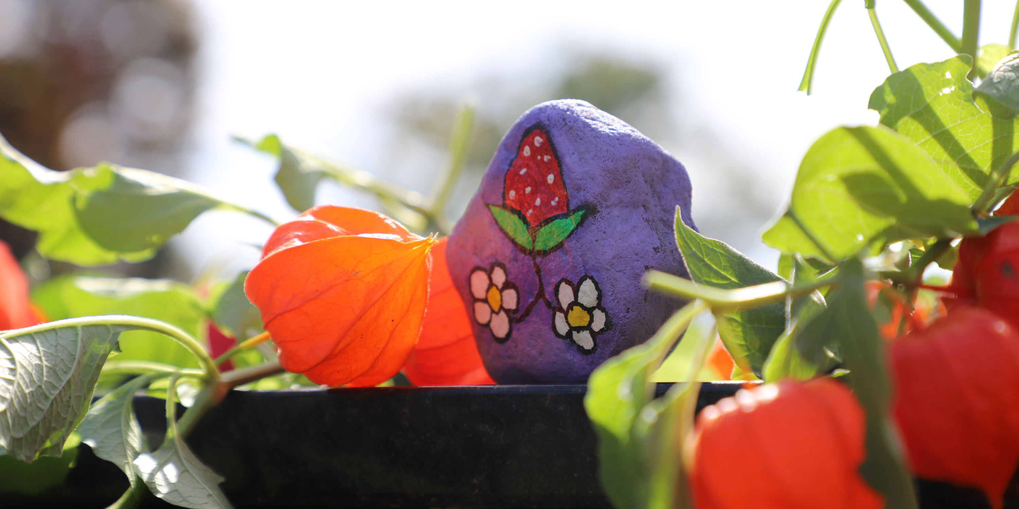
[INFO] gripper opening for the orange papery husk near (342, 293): 4.4 centimetres
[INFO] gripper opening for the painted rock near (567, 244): 6.6 centimetres
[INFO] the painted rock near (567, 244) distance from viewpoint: 21.1 centimetres
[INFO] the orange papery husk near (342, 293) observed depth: 19.0 centimetres
